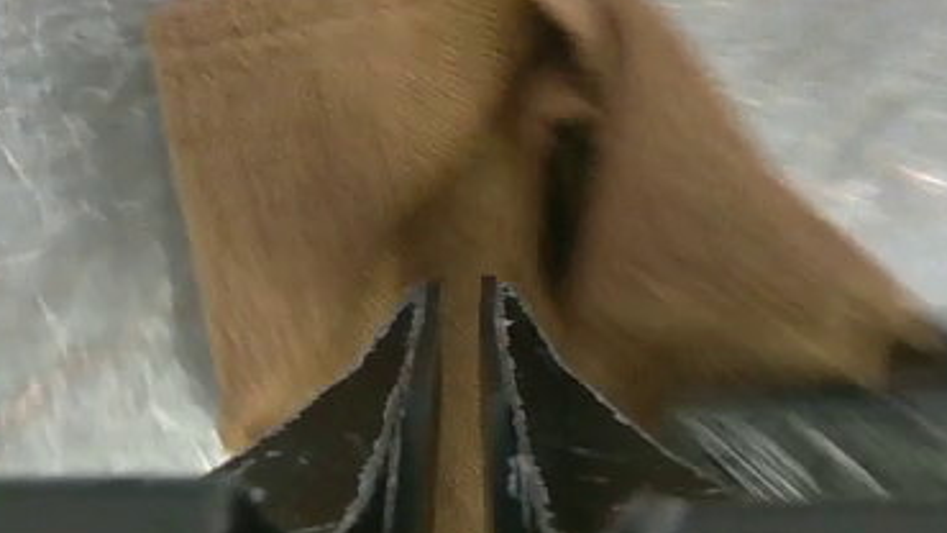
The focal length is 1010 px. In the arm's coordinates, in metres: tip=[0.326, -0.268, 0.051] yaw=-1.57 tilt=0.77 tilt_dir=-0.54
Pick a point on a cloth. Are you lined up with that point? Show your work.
Cloth: pixel (385, 129)
Where the gripper would land if it went straight down: (444, 298)
Error right in the image ≈ -0.006 m
Error up in the image ≈ 0.026 m
Image right, in the arm's axes = (cos(yaw), sin(yaw)) = (cos(-1.57), sin(-1.57)) = (0.001, -1.000)
Image up, in the arm's axes = (-sin(yaw), cos(yaw)) = (1.000, 0.001)
Move = error right × image right + error up × image up = -0.006 × (0.001, -1.000) + 0.026 × (1.000, 0.001) = (0.026, 0.006) m
Target = tip + move = (0.326, -0.268) + (0.026, 0.006) = (0.352, -0.262) m
Length of the move = √(0.026² + 0.006²) = 0.027 m
Lined up (within 0.02 m)? 0.027 ≥ 0.02, so no
